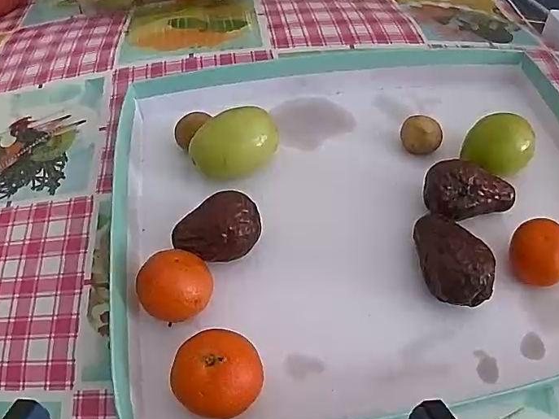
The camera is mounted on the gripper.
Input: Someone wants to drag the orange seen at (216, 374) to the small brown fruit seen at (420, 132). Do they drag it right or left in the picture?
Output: Right
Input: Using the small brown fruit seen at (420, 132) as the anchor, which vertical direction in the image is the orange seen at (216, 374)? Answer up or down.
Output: Down
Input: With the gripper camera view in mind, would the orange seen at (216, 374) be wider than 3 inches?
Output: No
